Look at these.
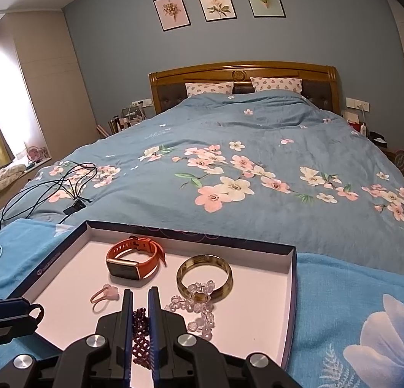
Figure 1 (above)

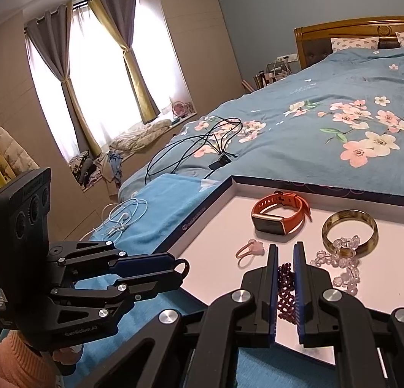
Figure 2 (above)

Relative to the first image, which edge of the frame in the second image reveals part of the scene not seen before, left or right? left
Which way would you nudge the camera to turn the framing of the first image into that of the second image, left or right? left
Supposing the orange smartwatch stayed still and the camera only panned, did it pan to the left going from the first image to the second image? yes
